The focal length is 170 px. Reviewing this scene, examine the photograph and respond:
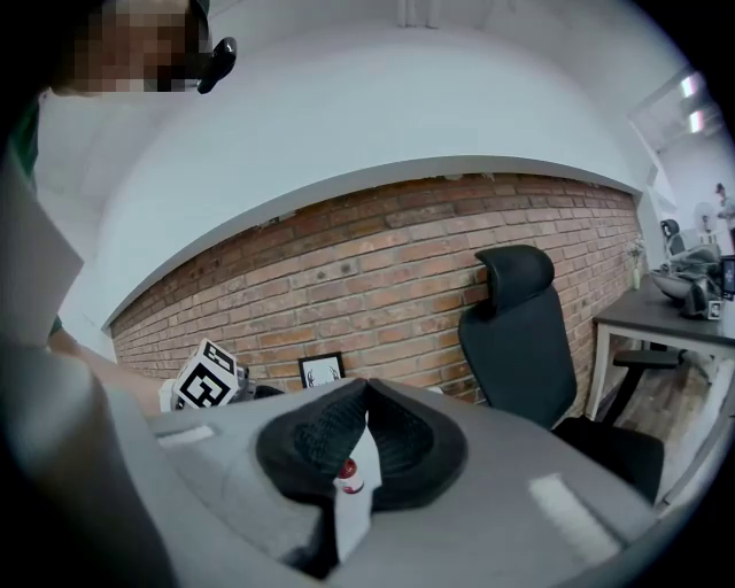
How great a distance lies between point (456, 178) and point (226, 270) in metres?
0.950

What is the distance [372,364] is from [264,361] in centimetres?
40.5

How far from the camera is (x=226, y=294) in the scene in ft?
1.910

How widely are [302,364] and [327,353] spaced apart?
9.7 centimetres

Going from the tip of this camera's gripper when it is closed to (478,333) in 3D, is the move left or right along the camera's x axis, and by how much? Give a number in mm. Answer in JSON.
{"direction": "right", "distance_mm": 256}

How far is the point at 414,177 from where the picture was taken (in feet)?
1.569

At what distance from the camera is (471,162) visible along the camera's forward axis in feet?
1.362

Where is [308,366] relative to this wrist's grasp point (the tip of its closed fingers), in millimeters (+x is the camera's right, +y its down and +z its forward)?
(-197, 197, 427)

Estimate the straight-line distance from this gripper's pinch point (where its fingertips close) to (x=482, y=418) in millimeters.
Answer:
75

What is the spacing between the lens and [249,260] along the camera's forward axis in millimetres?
573

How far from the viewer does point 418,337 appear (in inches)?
20.91

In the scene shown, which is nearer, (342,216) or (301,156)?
(301,156)

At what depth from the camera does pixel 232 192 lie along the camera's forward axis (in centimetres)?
42.8

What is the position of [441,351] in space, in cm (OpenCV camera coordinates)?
(23.5, 19.6, 52.3)

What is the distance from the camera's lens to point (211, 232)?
451mm

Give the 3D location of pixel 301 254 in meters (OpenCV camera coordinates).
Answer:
(-0.231, -0.128, 0.559)

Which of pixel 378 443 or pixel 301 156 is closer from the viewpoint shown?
pixel 378 443

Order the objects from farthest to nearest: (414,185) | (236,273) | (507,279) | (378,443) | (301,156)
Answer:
1. (236,273)
2. (414,185)
3. (301,156)
4. (507,279)
5. (378,443)

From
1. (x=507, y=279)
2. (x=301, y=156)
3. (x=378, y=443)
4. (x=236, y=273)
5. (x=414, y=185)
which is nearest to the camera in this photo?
(x=378, y=443)

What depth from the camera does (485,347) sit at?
1.126 feet

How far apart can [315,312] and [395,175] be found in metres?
0.500

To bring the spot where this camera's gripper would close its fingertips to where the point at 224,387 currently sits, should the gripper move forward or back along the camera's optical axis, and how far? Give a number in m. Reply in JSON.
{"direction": "forward", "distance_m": 0.053}

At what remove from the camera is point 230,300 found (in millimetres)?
580

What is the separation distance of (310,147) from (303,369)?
0.700 meters

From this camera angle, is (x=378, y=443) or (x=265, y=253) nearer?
(x=378, y=443)

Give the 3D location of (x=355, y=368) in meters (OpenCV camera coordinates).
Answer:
(-0.046, 0.251, 0.542)

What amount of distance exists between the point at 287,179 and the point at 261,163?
141 mm
